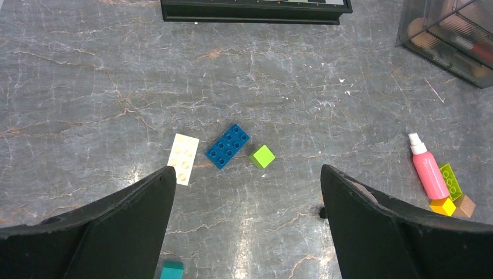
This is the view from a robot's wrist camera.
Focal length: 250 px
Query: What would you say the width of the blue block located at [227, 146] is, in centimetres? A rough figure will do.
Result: 3
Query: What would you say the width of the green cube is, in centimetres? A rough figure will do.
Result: 3
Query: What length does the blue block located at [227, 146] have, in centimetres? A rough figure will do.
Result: 6
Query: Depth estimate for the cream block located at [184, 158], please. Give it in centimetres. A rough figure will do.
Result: 33
